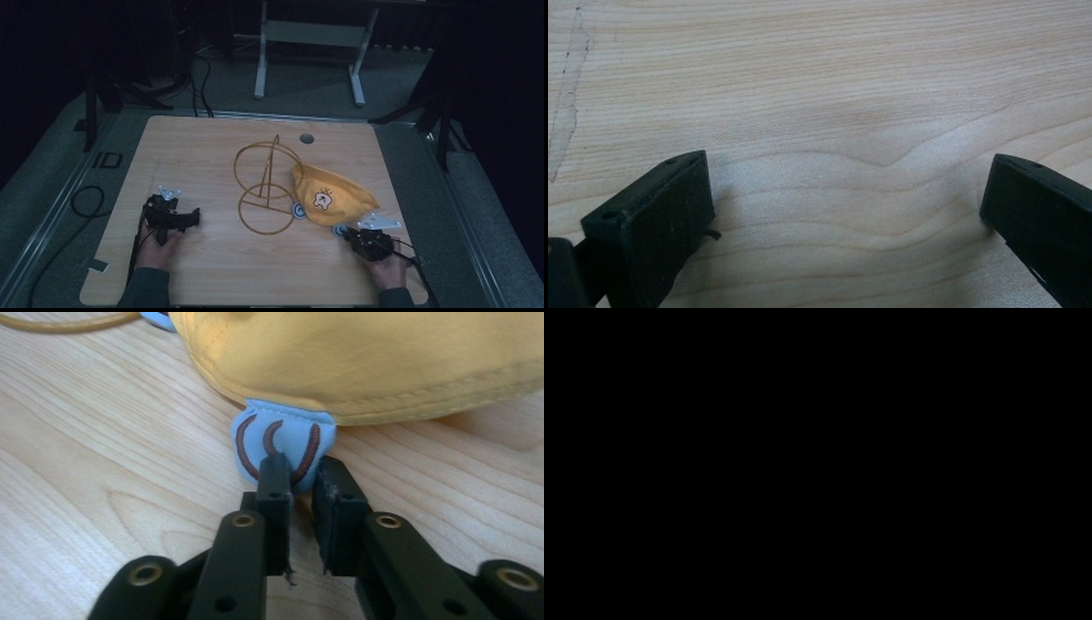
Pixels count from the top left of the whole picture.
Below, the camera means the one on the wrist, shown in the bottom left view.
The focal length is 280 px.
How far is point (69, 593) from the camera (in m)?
0.101
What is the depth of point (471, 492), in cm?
12.0
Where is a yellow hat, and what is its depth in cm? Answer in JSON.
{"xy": [385, 356], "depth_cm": 9.5}
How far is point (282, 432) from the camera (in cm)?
9.9
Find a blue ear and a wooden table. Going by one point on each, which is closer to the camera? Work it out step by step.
Blue ear: pixel (282, 443), depth ≈ 9.9 cm
Wooden table: pixel (96, 471), depth ≈ 12.2 cm
Comparison: 9.9 < 12.2
Closer: blue ear
